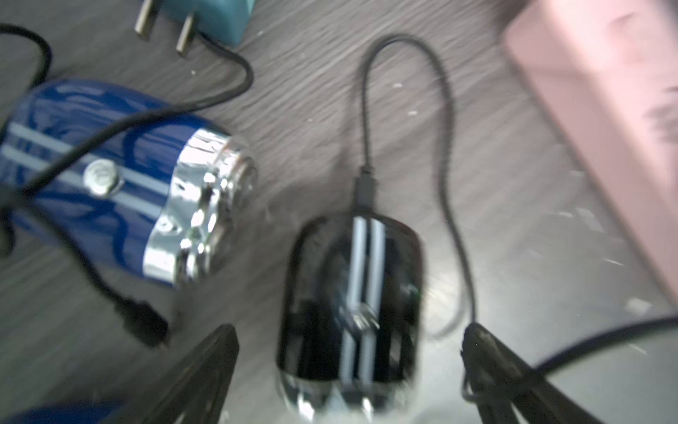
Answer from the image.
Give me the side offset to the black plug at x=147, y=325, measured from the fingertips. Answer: 7cm to the left
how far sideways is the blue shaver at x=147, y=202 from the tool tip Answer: 6cm to the left
